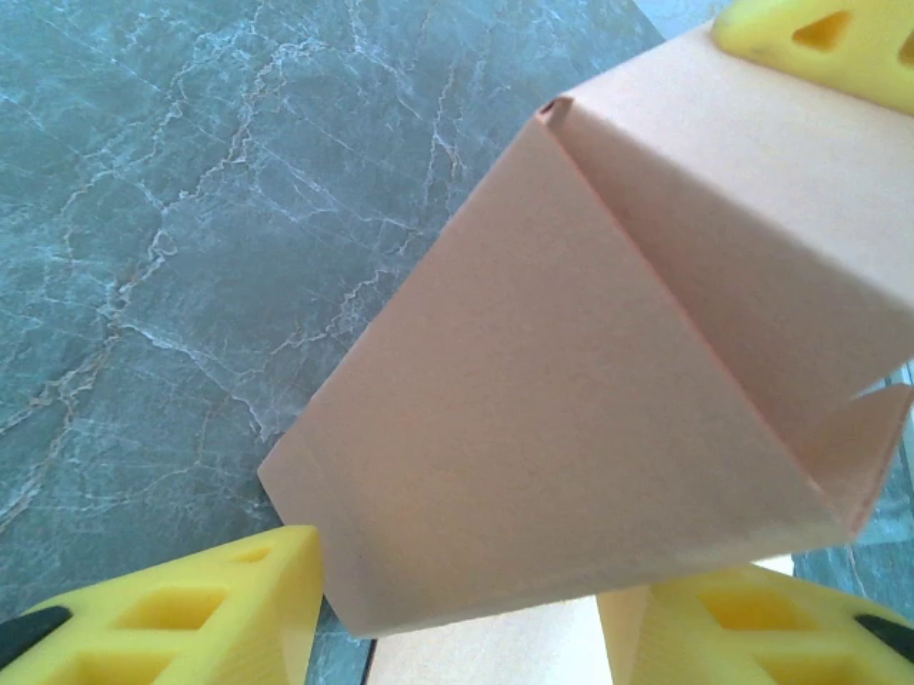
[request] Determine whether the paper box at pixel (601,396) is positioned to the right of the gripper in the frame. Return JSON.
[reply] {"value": true}
